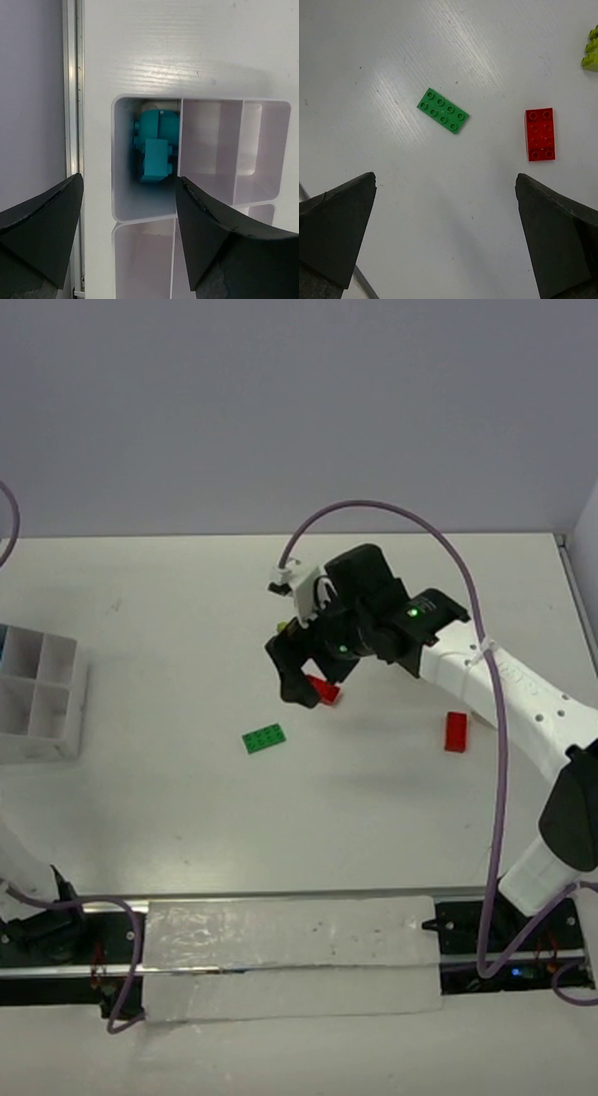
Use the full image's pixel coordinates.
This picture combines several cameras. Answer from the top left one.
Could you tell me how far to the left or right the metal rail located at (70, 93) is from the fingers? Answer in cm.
About 8.8 centimetres to the left.
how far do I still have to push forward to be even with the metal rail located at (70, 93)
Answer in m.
Close to 0.186 metres.
